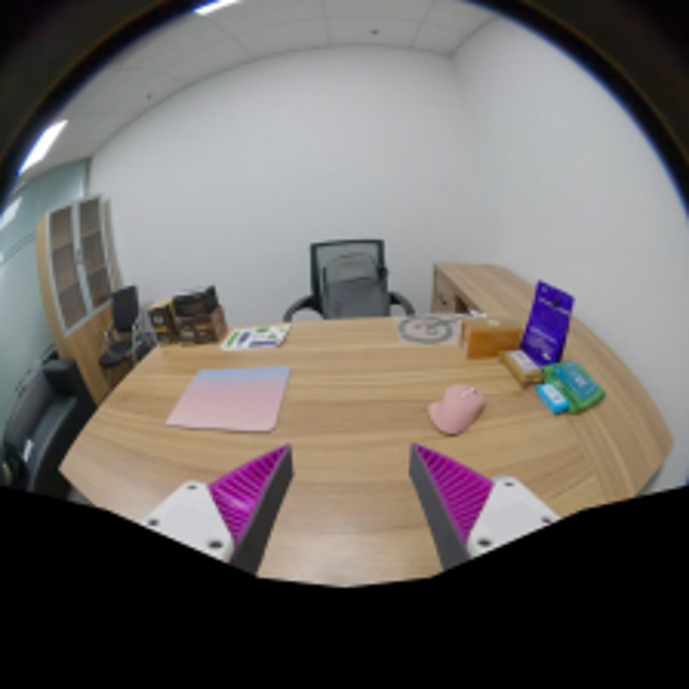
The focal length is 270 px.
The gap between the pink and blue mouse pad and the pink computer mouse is 28cm.
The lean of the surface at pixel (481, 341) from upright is 3 deg.
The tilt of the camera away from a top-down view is 61 deg.
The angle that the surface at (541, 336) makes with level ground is 76 deg.
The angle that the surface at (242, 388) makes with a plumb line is 88 deg.
